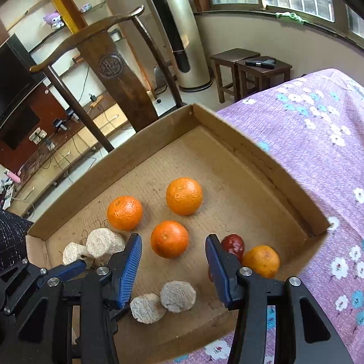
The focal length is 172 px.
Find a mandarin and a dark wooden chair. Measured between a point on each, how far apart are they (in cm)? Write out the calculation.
Mandarin: at (169, 238), depth ≈ 14.0 cm
Dark wooden chair: at (116, 73), depth ≈ 47.9 cm
Gap across the image ≈ 50.7 cm
Depth gap = 47.9 - 14.0 = 33.9 cm
Distance = √(gap across the image² + depth gap²) = √(50.7² + 33.9²) = 61.0 cm
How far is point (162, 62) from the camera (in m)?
0.529
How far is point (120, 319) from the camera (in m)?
0.141
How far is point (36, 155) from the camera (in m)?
1.393
